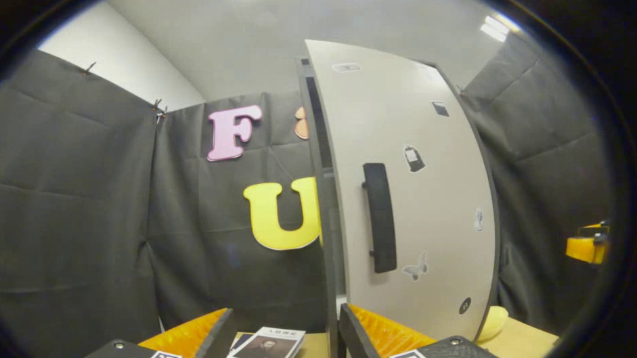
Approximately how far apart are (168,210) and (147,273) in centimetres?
37.2

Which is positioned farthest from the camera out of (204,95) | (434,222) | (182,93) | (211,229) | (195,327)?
(204,95)

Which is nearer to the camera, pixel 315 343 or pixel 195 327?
pixel 195 327

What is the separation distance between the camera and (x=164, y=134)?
1018 mm

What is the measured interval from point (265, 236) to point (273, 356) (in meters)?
0.556

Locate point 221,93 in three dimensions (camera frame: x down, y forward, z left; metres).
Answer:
(-1.514, 2.728, 1.363)

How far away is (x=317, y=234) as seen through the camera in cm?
86.3

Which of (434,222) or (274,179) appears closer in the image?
(434,222)

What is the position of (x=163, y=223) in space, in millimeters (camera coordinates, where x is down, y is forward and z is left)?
(223, 808, 739)

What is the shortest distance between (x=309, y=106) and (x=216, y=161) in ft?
2.485

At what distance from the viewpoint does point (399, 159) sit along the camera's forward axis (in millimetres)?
411

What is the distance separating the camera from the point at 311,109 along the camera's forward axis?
448 millimetres

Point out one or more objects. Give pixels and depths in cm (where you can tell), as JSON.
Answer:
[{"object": "door", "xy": [410, 198], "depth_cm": 38.9}, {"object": "handle", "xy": [380, 218]}]

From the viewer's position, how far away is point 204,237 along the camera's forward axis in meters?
0.833

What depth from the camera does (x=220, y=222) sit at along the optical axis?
0.869 meters

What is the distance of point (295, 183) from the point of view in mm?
958

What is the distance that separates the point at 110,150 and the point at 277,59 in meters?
2.302

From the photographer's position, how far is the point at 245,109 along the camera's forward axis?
3.799ft
